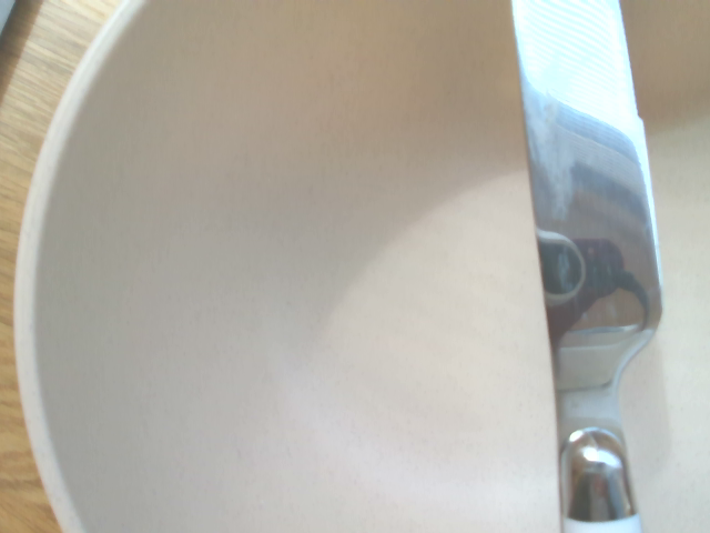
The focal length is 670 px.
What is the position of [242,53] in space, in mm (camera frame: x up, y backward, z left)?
(52, -170, 29)

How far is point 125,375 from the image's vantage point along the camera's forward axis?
168 mm

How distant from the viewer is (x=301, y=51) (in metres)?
0.182

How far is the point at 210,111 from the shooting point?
0.174m

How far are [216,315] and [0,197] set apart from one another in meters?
0.104

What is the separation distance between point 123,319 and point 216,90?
6.2 centimetres

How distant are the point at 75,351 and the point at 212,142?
64 mm

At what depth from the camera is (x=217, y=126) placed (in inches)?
7.03

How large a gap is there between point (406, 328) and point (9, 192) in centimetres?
14.9

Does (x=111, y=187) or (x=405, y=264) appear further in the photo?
(x=405, y=264)

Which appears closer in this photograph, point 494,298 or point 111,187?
point 111,187

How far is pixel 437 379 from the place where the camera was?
233mm

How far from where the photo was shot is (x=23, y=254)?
13.8 centimetres

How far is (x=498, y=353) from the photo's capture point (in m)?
0.233

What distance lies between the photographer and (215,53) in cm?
16.3

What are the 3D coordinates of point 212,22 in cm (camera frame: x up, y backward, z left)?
(5.5, -15.7, 3.3)

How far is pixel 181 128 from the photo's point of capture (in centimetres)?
16.9

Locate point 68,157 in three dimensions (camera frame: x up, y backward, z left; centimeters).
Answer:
(2.1, -14.1, 6.0)

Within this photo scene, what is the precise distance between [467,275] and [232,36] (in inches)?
4.47

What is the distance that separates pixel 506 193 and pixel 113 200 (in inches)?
5.11
